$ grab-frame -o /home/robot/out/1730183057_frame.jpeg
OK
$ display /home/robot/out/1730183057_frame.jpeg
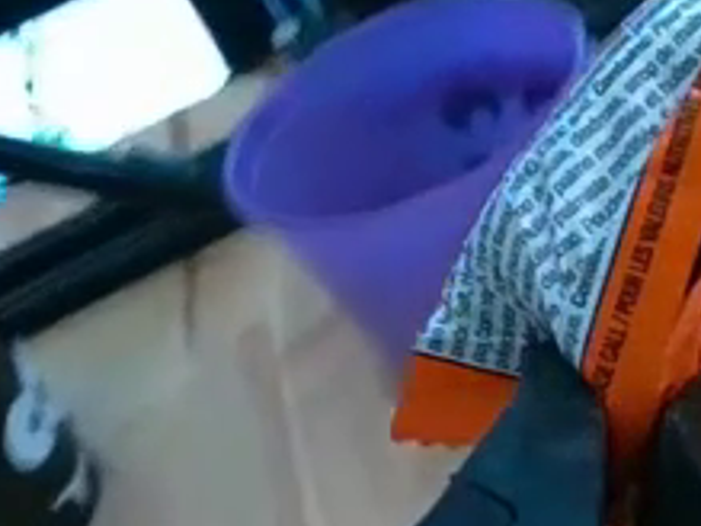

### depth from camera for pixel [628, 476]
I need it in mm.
90 mm

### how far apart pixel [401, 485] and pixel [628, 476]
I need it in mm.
335 mm

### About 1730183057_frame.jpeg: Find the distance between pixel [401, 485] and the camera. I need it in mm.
418 mm

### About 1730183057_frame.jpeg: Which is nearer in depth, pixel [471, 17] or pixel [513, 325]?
Pixel [513, 325]

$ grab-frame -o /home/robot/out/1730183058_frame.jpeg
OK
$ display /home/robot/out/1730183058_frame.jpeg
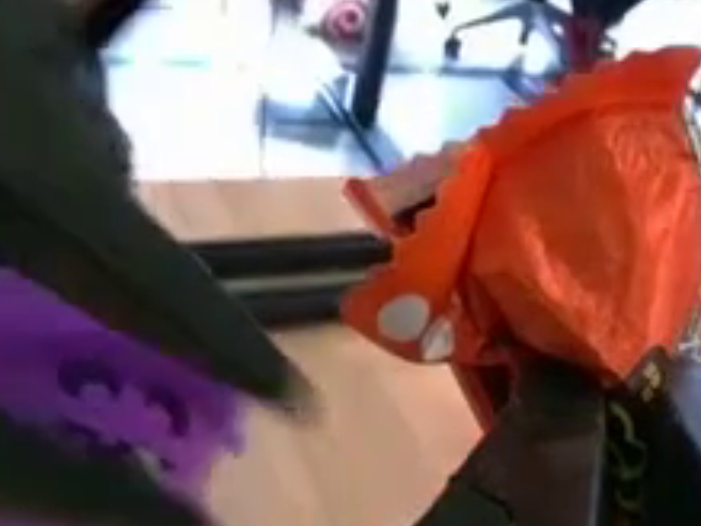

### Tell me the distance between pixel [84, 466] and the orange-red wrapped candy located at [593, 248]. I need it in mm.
91 mm

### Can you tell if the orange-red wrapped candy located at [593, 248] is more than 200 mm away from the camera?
No

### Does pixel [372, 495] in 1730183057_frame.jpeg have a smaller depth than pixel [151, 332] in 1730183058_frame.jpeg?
No

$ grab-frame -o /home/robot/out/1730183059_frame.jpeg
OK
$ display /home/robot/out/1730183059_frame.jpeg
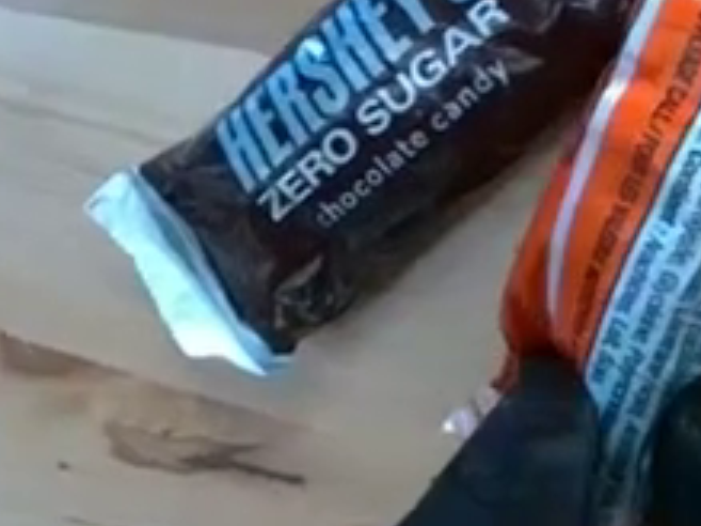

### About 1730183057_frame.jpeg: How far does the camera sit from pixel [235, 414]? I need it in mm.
496 mm

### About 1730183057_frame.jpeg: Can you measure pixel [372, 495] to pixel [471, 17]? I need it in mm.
204 mm

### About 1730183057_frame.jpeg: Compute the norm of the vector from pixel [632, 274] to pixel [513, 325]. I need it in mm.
18 mm

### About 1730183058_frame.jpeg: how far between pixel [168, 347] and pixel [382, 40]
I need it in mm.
2912 mm

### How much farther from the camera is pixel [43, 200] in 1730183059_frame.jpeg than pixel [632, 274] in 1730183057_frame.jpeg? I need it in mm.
40 mm

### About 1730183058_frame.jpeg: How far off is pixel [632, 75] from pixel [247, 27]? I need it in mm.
3417 mm

